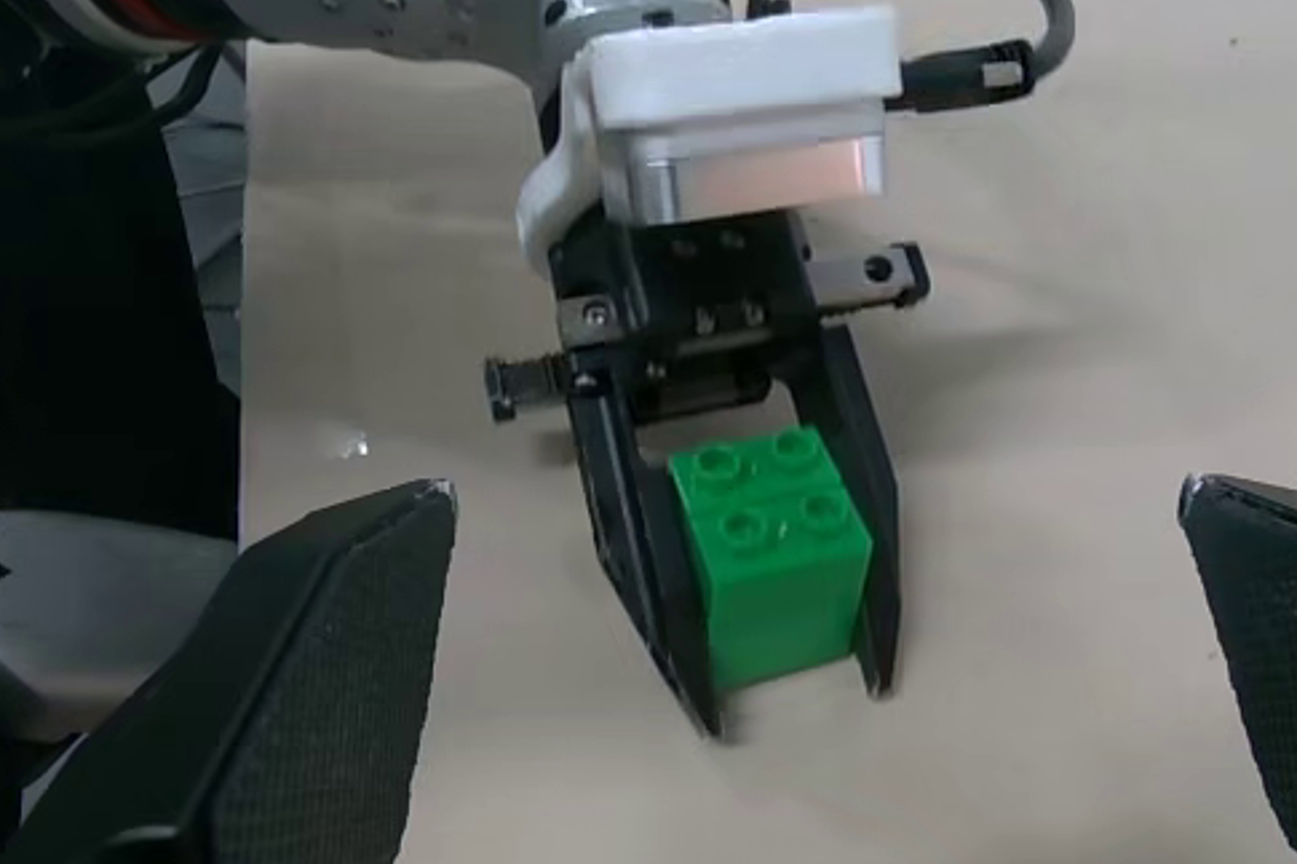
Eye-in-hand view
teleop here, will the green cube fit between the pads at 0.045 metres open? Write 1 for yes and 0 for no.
1

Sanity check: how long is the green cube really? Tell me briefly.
Best guess, 0.045 metres.

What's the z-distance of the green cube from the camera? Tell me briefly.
Depth: 0.184 metres.

